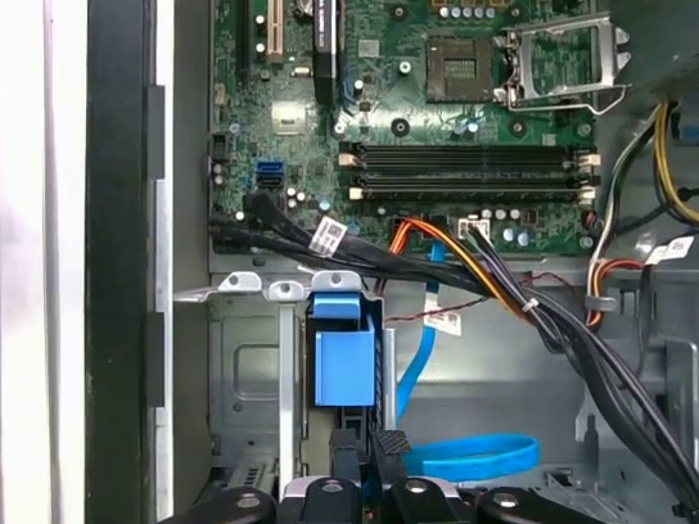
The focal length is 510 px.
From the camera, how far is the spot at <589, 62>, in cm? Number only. 32.8
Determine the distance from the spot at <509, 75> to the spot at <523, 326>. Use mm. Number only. 164
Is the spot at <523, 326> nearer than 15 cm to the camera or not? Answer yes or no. No.
